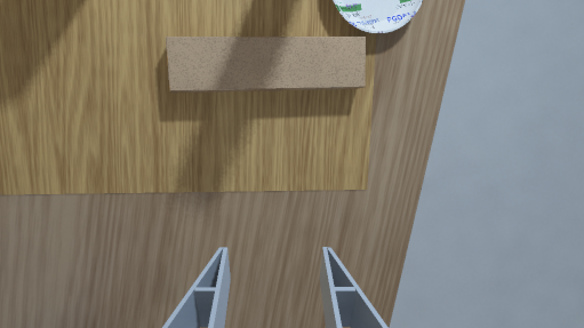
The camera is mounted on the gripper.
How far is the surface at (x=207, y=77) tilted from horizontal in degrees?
0 deg
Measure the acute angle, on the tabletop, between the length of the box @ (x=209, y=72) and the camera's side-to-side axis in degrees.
1 deg
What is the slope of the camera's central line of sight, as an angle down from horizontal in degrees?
76 deg
